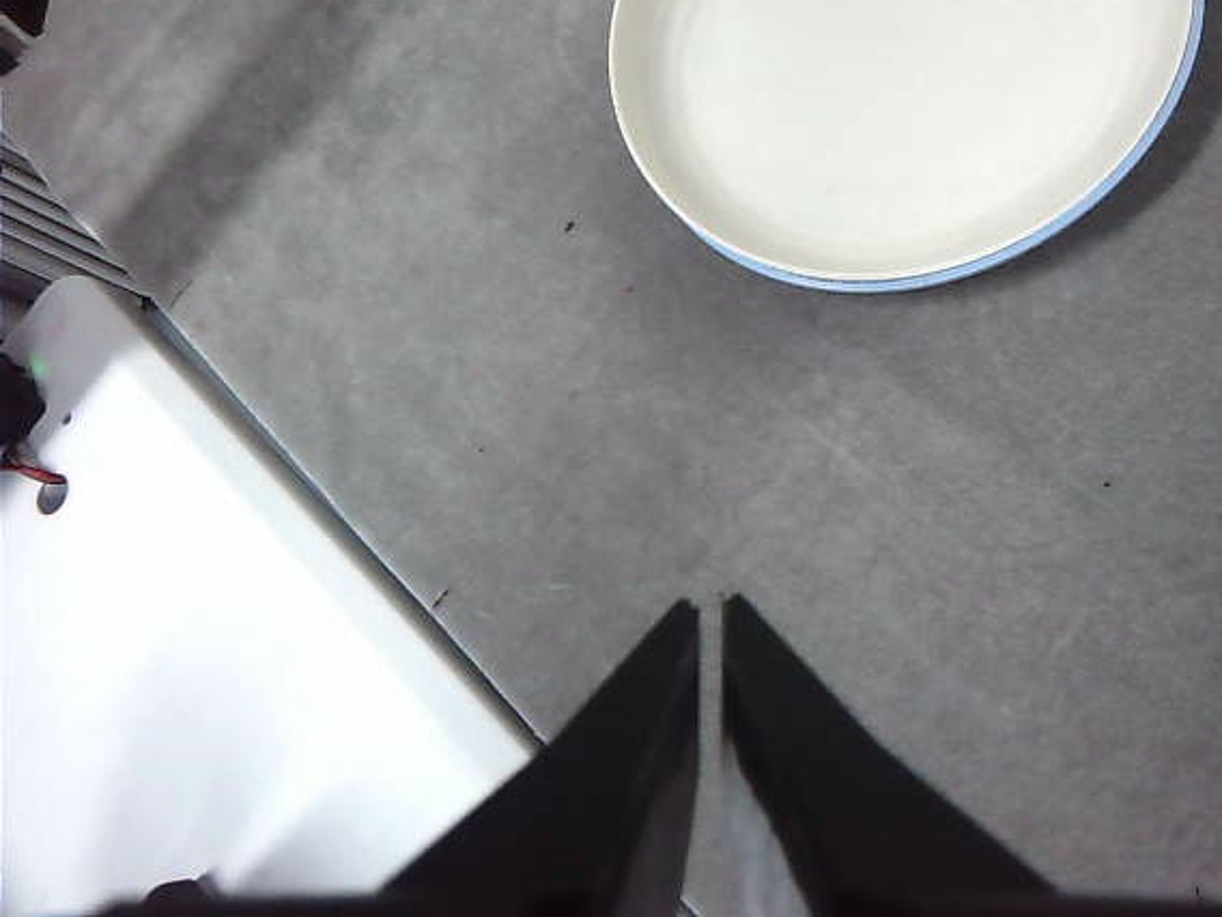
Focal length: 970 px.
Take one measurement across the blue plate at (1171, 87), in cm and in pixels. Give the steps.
Actual size: about 19.9 cm
Opposite edges: (609, 88), (1186, 88)
Size in the image = 1186 - 609 = 577 px
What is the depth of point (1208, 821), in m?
0.270
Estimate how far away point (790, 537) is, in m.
0.334
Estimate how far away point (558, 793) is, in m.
0.078
